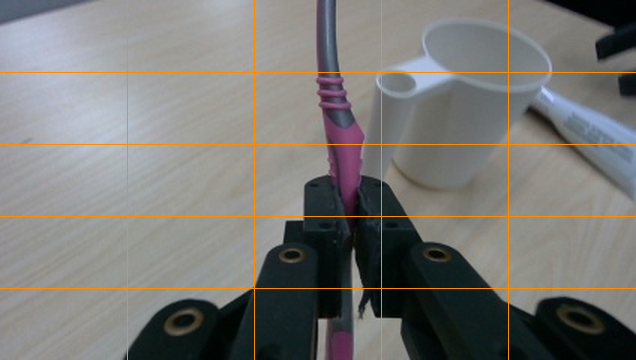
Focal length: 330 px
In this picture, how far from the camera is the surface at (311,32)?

Maybe 38.4 centimetres.

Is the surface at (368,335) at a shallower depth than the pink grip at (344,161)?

No

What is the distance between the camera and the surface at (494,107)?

Somewhere near 18.3 centimetres.

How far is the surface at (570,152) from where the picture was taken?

About 28.7 centimetres.

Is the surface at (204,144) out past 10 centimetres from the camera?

Yes

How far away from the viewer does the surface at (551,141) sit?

Roughly 29.4 centimetres from the viewpoint.

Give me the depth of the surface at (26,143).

I'd estimate 25.6 centimetres.

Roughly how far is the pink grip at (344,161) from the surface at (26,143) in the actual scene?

I get 28.9 centimetres.

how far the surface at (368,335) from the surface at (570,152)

It comes to 24.7 centimetres.

